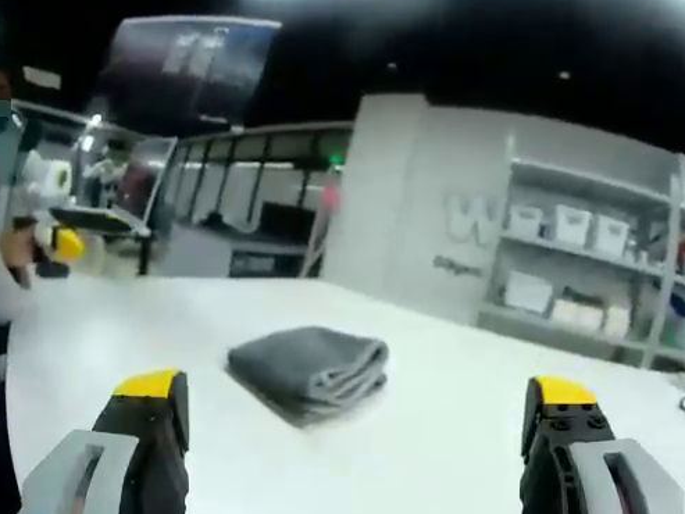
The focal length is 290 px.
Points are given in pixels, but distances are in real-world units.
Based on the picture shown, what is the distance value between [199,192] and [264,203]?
216.6cm

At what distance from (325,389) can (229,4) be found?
10.392ft

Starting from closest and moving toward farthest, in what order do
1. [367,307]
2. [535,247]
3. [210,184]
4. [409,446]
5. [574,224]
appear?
[409,446], [367,307], [574,224], [535,247], [210,184]

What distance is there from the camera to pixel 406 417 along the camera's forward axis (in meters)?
0.37

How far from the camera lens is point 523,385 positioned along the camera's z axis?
1.674 ft

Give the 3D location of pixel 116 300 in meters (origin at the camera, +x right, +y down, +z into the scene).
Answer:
(-0.469, 0.096, 0.474)

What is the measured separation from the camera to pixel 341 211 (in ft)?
9.93

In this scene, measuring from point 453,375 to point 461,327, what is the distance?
1.606 ft

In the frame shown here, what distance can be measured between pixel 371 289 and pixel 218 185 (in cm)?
384.1

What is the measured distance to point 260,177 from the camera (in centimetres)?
461.4

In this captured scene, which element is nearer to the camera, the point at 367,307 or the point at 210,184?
the point at 367,307

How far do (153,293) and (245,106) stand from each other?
51.2cm

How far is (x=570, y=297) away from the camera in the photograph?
2071 mm

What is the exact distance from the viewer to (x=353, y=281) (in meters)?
2.95

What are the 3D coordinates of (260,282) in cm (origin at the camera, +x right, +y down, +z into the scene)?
(-29.2, 9.3, 102.5)

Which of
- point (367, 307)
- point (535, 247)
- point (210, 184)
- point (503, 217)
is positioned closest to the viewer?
point (367, 307)

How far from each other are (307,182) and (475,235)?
2.52m

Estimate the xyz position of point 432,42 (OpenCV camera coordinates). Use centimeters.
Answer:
(79.6, -189.9, 201.8)

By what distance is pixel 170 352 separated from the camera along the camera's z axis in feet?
1.26

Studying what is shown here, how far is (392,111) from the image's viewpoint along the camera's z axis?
281.5 centimetres

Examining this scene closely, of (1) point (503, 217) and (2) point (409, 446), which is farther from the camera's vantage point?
(1) point (503, 217)

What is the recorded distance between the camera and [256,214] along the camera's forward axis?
15.121 ft

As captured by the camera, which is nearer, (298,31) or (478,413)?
(478,413)
